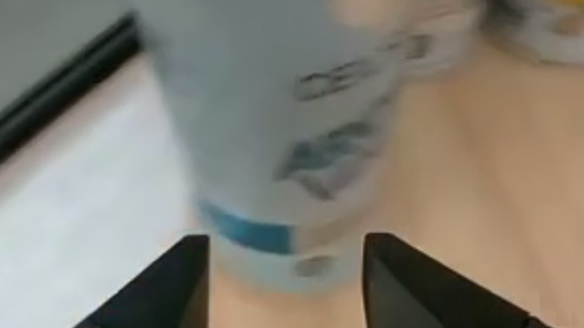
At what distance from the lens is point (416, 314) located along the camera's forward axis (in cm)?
8.3

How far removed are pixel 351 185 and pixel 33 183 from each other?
0.301 metres

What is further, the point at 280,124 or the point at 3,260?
the point at 3,260

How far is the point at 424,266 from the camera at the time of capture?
93mm

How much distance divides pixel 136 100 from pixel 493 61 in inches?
10.07

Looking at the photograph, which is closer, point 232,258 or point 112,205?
point 232,258

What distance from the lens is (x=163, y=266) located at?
8.9cm

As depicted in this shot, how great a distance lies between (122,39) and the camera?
1.472 ft

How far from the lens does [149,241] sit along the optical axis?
0.379m

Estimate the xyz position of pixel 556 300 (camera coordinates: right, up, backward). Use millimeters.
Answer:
(78, -41, -205)

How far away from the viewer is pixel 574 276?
209 mm

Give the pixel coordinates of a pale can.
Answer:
[276, 19]

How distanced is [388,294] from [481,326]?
0.064 feet

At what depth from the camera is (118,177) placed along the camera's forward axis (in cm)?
40.4

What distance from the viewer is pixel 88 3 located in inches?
65.69

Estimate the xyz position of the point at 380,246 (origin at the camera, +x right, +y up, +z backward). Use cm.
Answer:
(1.3, -1.2, -10.2)

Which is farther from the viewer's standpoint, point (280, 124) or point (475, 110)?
point (475, 110)
